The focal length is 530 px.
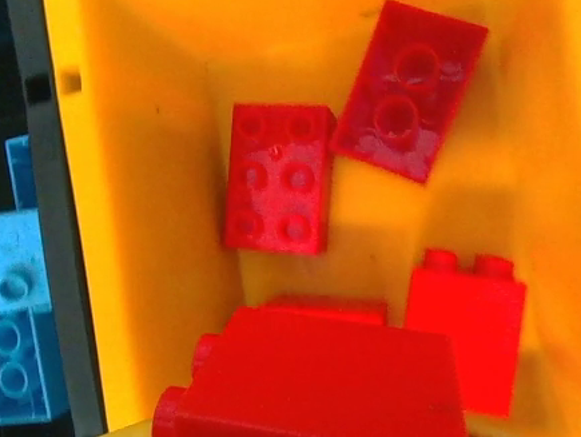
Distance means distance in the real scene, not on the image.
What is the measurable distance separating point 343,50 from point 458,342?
0.104 m

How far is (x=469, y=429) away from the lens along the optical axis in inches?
3.18

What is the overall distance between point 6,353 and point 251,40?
0.146 m

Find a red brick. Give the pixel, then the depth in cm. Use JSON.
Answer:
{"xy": [315, 436], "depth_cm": 6.3}

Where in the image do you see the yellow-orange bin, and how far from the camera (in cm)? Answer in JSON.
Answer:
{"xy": [122, 127], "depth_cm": 13.4}

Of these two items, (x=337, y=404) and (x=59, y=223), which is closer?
(x=337, y=404)

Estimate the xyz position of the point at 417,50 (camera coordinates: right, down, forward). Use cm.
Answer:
(3.7, -4.9, 15.6)

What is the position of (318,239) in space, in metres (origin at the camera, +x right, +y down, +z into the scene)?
(0.009, 0.007, 0.170)

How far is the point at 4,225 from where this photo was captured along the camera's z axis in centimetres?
16.7

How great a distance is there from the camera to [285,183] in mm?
171

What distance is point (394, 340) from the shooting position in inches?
3.28

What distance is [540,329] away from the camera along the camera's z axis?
16.5 centimetres

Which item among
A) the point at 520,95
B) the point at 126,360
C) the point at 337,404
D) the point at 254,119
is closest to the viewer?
the point at 337,404

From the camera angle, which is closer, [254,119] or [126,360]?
[126,360]

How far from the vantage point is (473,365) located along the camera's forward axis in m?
0.145

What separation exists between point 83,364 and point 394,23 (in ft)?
0.415

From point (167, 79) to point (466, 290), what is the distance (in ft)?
0.354

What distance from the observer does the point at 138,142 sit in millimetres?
140

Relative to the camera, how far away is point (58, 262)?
127 millimetres
